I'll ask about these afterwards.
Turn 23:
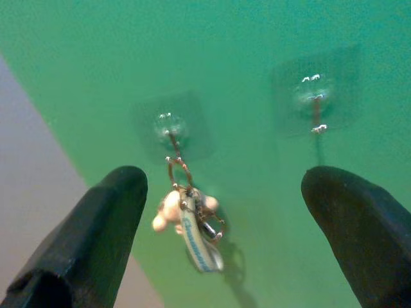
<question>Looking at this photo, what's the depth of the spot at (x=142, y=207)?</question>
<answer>101 millimeters</answer>
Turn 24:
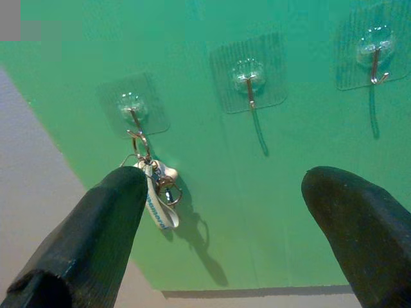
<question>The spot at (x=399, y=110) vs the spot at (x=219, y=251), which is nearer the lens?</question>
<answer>the spot at (x=399, y=110)</answer>
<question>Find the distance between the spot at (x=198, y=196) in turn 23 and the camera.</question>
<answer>199 millimeters</answer>
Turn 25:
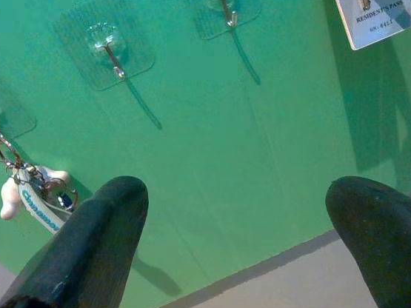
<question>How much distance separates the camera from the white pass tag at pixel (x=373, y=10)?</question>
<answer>211 millimeters</answer>
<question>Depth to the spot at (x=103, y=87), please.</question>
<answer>212 millimeters</answer>
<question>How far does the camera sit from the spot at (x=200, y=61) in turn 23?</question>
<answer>151 millimeters</answer>
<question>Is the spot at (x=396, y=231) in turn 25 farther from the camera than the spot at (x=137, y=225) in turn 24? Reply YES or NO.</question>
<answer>NO</answer>
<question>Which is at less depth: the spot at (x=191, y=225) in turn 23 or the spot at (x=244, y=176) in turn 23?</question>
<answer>the spot at (x=191, y=225) in turn 23</answer>
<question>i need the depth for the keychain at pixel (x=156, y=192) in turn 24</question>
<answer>220 millimeters</answer>
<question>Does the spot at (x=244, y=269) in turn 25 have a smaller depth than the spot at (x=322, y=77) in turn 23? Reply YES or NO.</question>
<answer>NO</answer>
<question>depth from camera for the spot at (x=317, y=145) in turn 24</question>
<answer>212 millimeters</answer>
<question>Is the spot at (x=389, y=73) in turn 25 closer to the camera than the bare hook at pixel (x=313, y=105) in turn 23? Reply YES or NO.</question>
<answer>NO</answer>
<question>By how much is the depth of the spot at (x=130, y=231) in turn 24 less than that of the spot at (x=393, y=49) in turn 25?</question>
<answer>163 millimeters</answer>
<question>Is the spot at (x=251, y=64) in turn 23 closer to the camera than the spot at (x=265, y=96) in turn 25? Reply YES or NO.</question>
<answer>YES</answer>
